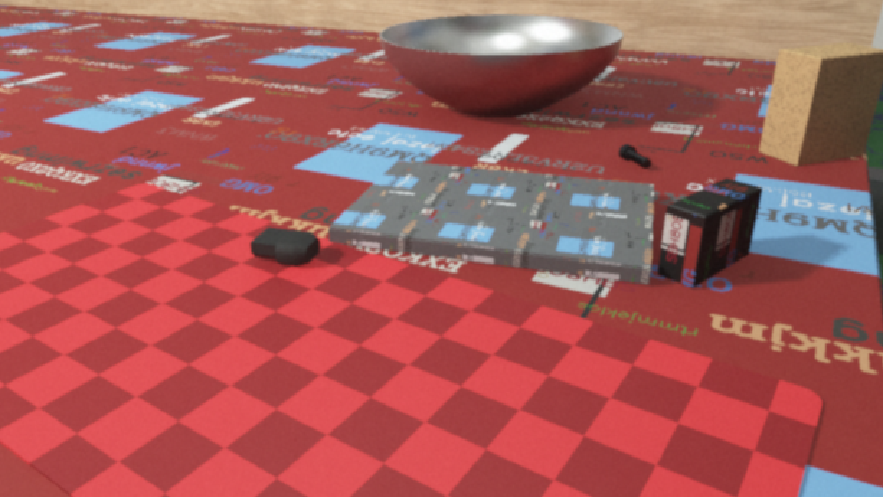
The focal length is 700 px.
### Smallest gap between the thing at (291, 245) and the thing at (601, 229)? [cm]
1.4

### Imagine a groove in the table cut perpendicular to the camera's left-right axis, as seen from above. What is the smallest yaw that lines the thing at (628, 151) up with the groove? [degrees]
17

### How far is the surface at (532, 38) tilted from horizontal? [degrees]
58

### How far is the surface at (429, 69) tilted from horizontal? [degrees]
64

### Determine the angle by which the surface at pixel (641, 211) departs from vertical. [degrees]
90

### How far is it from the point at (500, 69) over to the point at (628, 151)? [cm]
12.8

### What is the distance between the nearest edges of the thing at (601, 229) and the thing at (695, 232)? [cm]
0.4

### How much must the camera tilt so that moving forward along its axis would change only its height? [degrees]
64

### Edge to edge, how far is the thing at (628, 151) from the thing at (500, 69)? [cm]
8.8

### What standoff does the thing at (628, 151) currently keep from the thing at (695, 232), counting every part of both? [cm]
12.6

